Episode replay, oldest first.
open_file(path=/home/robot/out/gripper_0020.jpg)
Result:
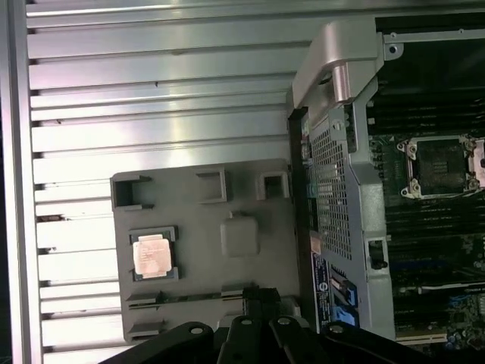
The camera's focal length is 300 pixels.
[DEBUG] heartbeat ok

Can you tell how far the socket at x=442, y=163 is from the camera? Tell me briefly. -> The socket at x=442, y=163 sits 14.2 in from the camera.
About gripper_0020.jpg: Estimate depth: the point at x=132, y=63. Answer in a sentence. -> Relative to the camera, the point at x=132, y=63 sits at a depth of 14.9 in.
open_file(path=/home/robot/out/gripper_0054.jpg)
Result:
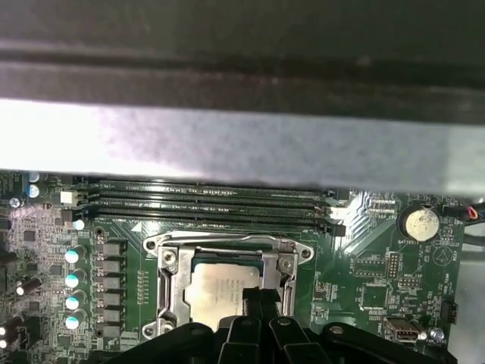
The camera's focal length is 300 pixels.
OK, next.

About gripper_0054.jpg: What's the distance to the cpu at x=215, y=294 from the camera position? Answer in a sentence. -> The cpu at x=215, y=294 has a depth from the camera of 7.1 in.
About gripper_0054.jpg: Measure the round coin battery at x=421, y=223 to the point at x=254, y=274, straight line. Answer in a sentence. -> Taking depth into account, the round coin battery at x=421, y=223 and the point at x=254, y=274 are 4.1 in apart.
